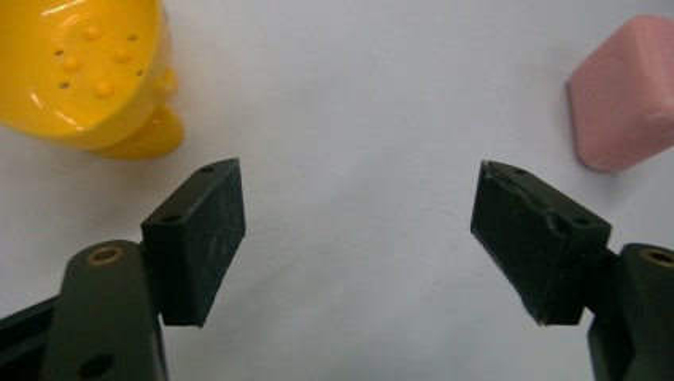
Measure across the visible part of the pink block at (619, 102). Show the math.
Physical size ~ 8.3 cm
Opposite edges: (619, 27), (619, 170)
Size in pixels = 170 - 27 = 143 px
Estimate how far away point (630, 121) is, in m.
0.172
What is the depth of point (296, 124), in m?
0.186
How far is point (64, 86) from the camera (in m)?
0.152
